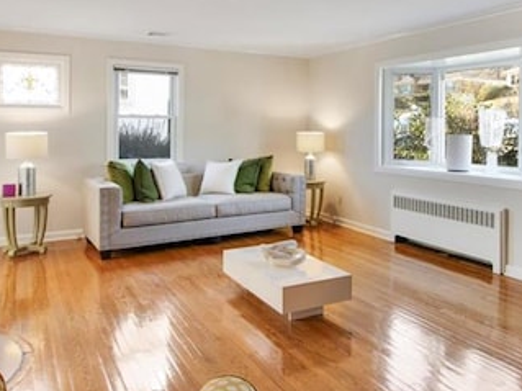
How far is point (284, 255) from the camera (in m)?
3.570
